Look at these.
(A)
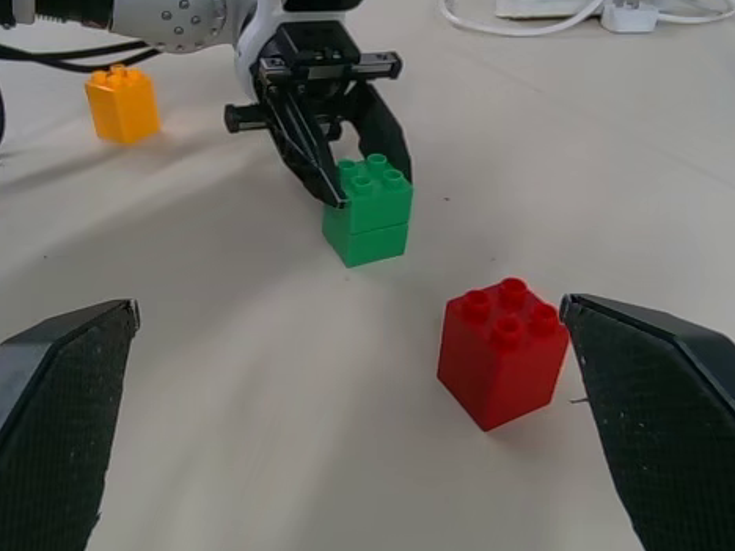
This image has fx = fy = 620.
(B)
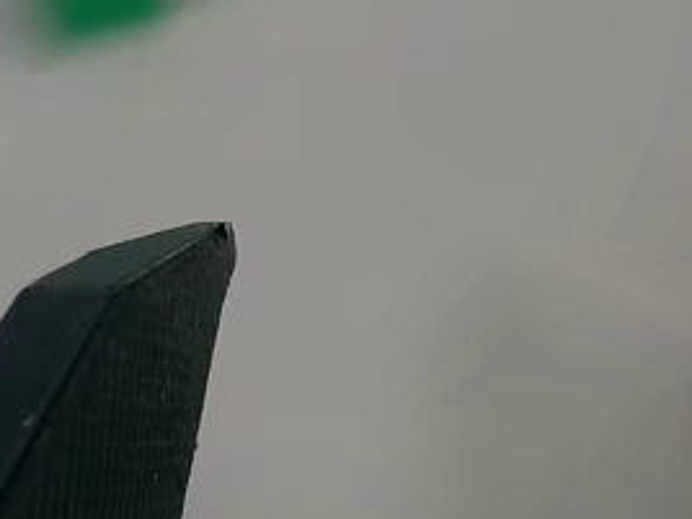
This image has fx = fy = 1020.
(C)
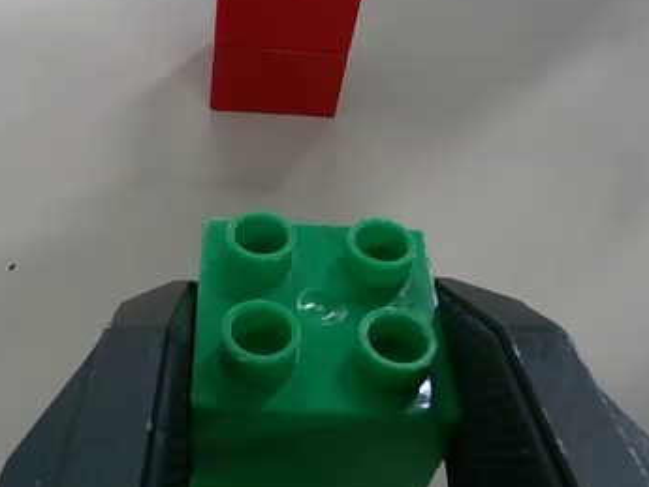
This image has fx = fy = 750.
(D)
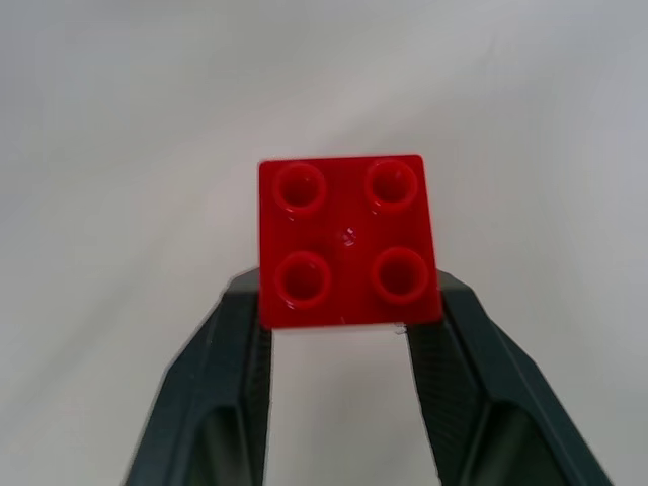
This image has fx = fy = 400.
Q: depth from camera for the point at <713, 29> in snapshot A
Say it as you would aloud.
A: fifty-nine centimetres
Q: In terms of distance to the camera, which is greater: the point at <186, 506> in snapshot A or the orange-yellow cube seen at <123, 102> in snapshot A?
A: the orange-yellow cube seen at <123, 102> in snapshot A
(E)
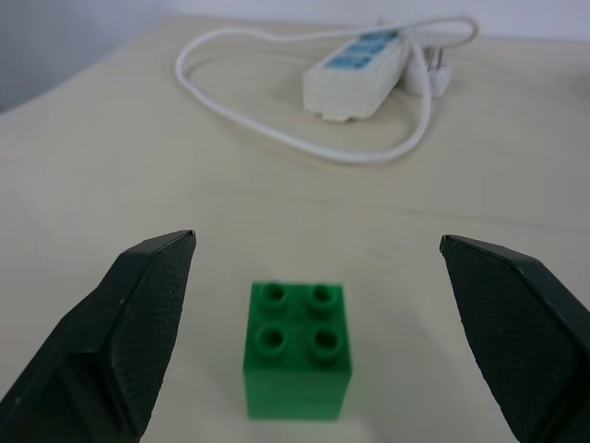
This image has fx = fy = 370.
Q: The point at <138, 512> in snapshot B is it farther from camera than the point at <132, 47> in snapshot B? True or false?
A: false
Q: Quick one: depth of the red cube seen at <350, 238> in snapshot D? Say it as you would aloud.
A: seven centimetres
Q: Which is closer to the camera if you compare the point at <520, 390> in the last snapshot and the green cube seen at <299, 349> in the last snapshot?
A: the point at <520, 390> in the last snapshot
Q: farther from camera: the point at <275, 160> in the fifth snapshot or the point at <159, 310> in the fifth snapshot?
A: the point at <275, 160> in the fifth snapshot
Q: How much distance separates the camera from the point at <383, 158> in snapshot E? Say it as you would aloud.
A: twenty-six centimetres
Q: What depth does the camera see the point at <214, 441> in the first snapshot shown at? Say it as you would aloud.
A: twenty-two centimetres
